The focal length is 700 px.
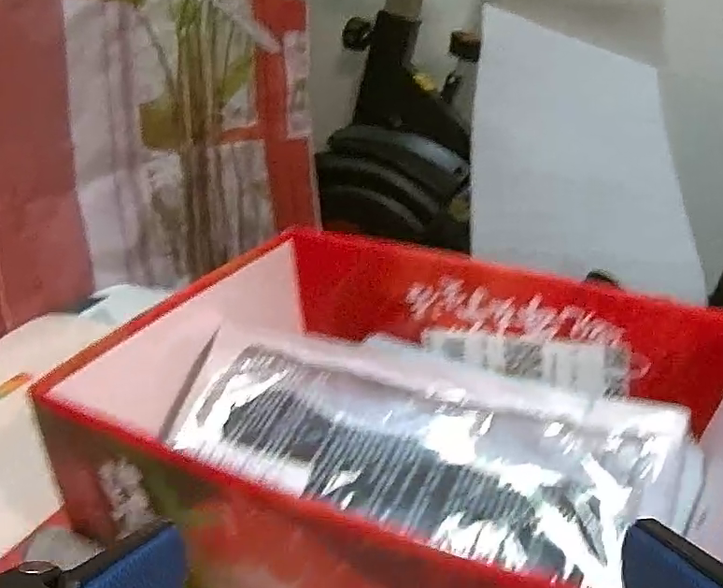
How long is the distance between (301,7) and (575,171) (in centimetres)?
43.8

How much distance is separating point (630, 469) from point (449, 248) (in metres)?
0.73

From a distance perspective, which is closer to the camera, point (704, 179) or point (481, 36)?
point (481, 36)

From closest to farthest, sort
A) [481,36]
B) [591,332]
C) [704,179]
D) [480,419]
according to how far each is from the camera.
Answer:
1. [480,419]
2. [591,332]
3. [481,36]
4. [704,179]

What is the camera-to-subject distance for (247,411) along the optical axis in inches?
13.89

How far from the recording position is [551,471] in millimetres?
301

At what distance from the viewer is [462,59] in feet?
3.08

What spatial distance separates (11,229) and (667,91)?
0.98 metres

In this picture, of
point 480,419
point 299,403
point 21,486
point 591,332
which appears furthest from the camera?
point 21,486

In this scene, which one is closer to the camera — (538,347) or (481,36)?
(538,347)

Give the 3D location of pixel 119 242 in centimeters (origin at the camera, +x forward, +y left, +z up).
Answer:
(72.7, 26.3, 5.9)

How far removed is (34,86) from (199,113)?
232mm

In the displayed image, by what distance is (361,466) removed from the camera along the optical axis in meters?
0.32

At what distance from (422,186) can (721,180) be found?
0.50m

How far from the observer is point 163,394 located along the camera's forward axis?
1.206 ft

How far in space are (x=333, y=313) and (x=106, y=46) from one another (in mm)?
404

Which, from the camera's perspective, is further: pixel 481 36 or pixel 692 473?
pixel 481 36

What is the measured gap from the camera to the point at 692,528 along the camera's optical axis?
27.7 cm

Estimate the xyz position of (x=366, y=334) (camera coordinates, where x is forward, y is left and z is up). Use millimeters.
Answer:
(461, -3, -26)

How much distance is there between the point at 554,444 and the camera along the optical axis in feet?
1.02

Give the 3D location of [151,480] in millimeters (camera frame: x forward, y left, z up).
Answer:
(261, 84, -72)

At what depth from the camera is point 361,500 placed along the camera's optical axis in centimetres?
30.3

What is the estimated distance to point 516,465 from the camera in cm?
30.9
